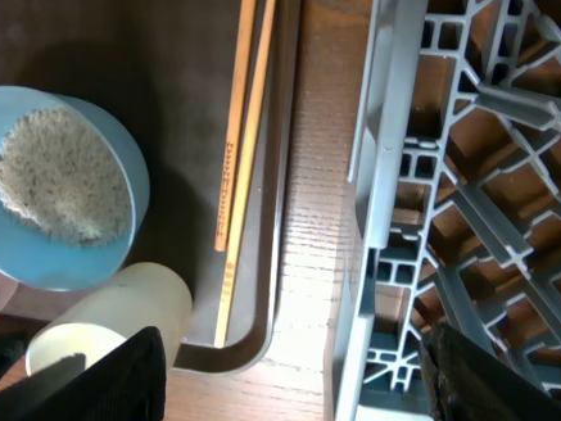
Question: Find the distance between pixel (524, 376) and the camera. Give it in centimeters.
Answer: 25.9

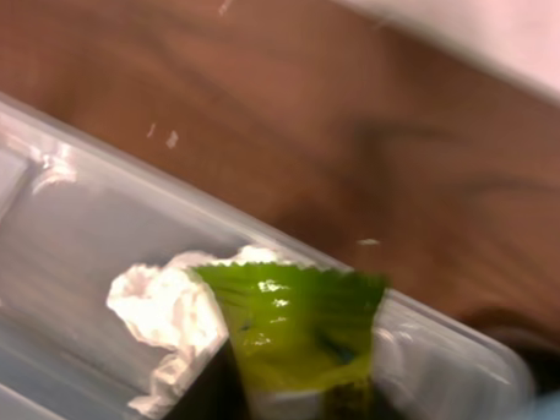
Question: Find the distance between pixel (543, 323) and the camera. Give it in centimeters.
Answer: 27.6

